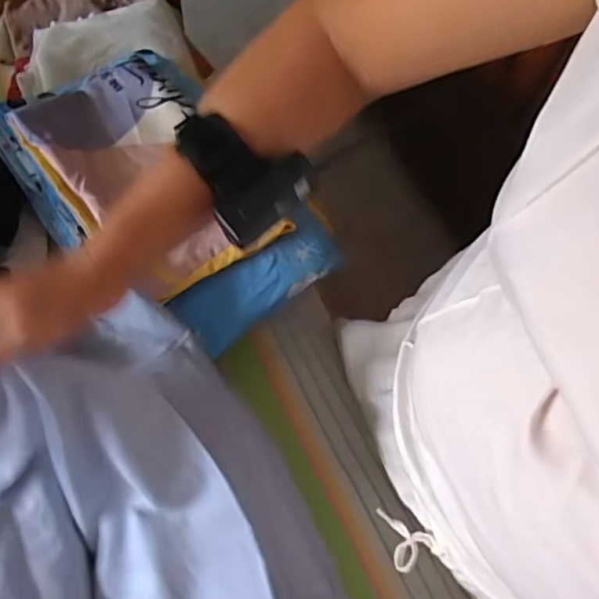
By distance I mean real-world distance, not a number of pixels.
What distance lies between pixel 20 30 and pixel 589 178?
40.00 inches

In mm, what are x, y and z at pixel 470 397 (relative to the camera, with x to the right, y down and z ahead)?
(93, 56, 345)

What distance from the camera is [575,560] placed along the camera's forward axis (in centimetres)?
30.4

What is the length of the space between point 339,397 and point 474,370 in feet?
1.497

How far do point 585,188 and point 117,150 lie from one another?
625 mm

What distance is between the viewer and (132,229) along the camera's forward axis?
13.78 inches

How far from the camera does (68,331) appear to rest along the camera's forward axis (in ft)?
1.152

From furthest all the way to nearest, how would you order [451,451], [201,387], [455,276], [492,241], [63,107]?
1. [63,107]
2. [201,387]
3. [455,276]
4. [451,451]
5. [492,241]

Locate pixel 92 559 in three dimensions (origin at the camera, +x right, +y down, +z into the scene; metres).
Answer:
(-0.219, 0.268, 0.558)

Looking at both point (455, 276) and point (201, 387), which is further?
point (201, 387)

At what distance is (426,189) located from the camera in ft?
2.374

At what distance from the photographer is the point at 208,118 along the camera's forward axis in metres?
0.358

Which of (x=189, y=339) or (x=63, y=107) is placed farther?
(x=63, y=107)

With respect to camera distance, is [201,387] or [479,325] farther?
[201,387]

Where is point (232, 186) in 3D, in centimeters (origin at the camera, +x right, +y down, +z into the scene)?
(-4.7, -7.5, 35.6)

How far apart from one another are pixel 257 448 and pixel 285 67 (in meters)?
0.389

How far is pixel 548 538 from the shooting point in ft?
1.016

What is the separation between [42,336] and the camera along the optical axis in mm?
342

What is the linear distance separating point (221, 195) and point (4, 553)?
41.4 cm

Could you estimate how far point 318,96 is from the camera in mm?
373

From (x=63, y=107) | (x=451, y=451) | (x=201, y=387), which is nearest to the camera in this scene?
(x=451, y=451)

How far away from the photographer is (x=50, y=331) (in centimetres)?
34.4

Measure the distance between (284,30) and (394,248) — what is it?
0.434m
